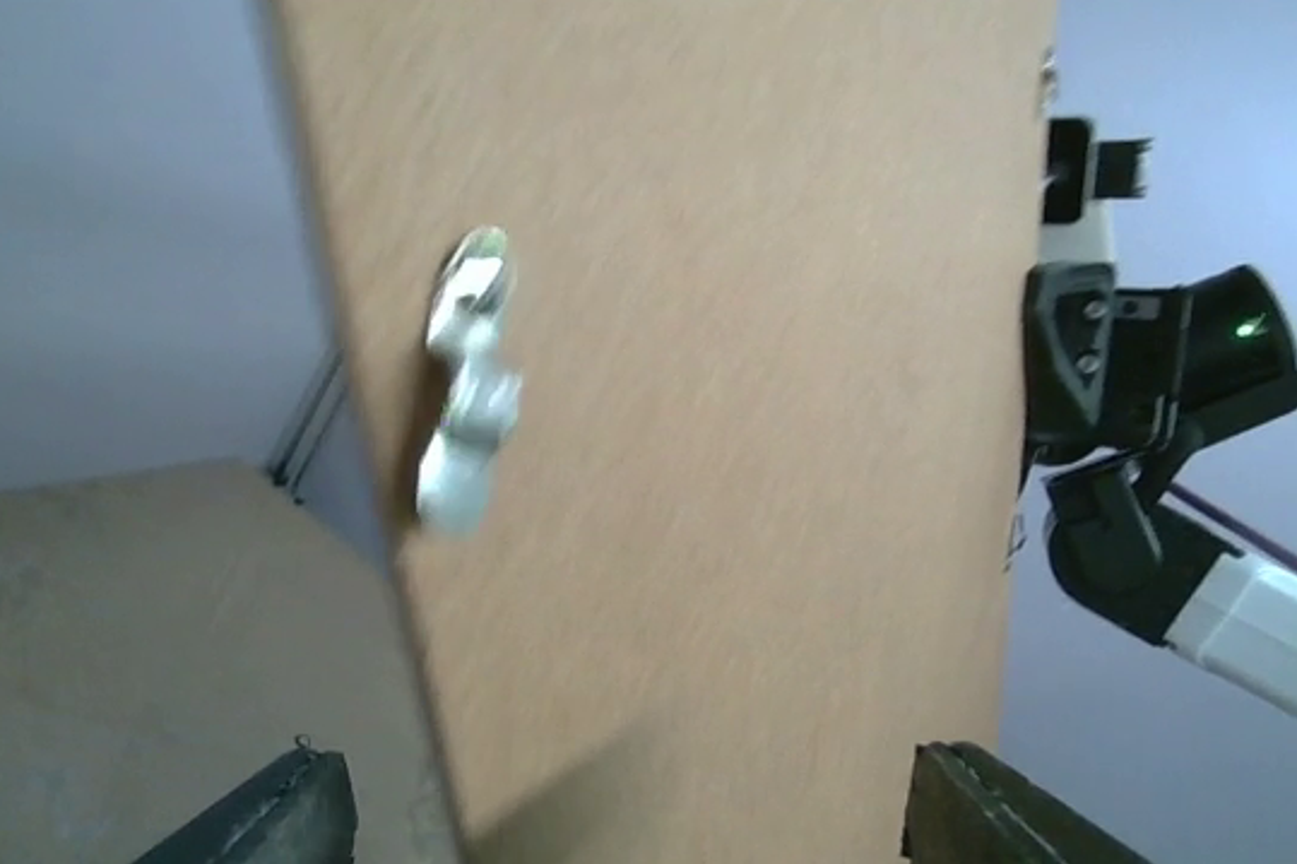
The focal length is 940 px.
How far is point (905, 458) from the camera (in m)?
0.209
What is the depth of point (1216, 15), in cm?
68.7
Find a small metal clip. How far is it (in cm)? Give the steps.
Position in the image: (477, 422)
Edge pixels: (463, 533), (482, 228)
Span in pixels = sqrt((482 - 463)**2 + (533 - 228)**2) = 306 px
Physical span ~ 2.6 cm
Distance = focal length * physical span / span in pixels = 940 * 2.6 / 306 = 8.0 cm
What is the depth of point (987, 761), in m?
0.086
